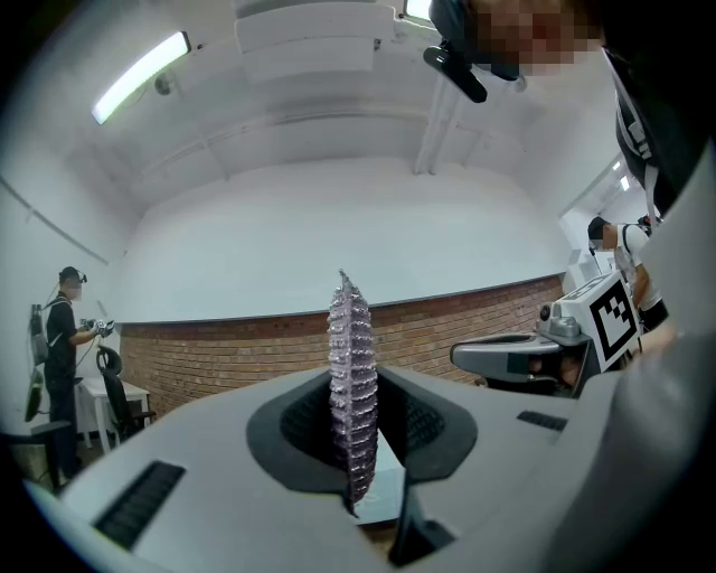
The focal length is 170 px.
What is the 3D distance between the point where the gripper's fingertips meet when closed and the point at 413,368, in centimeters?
120.1

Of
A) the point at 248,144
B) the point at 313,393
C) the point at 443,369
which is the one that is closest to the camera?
the point at 313,393

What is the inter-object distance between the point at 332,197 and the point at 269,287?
0.952 metres

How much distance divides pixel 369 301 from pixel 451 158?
7.110ft

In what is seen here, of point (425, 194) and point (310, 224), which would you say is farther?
point (425, 194)

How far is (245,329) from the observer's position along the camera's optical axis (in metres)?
1.137

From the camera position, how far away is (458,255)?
128.7 cm

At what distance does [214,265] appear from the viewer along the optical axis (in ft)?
3.766

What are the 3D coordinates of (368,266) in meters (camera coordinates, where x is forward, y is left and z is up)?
(1.205, -0.088, 0.120)

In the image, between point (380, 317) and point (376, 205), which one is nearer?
point (380, 317)

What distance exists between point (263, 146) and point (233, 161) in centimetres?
41.0

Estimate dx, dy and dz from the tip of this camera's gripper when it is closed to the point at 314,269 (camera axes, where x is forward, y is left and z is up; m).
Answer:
(1.067, 0.301, 0.156)

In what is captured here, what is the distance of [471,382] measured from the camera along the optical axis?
105.8 cm

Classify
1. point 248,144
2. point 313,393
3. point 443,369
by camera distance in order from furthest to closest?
point 248,144 → point 443,369 → point 313,393

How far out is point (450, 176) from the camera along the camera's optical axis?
168.1 centimetres

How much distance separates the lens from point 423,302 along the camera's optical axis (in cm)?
128.2

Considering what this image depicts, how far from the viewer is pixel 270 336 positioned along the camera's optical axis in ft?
3.718

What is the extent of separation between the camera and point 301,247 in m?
1.232

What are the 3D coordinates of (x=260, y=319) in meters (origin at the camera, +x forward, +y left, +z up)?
(1.172, 0.730, -0.273)

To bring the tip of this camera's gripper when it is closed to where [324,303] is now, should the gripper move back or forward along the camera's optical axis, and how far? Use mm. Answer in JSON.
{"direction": "forward", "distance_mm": 984}

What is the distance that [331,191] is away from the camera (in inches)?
57.22

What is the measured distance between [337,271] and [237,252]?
841 mm

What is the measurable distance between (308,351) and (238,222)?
1276mm

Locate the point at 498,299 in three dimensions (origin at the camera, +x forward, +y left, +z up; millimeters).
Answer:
(1323, -1339, -149)

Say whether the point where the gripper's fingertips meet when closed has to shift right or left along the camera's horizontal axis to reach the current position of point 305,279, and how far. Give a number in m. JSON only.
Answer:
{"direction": "left", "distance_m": 0.358}

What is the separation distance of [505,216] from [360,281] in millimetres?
1918

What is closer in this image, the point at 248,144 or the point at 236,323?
the point at 236,323
